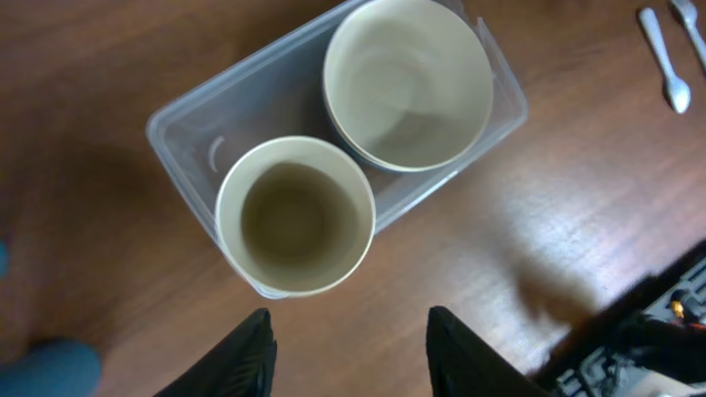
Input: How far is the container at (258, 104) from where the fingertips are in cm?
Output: 35.4 cm
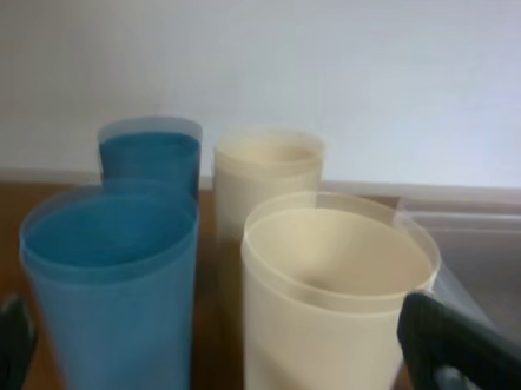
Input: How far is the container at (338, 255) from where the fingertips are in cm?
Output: 15.2 cm
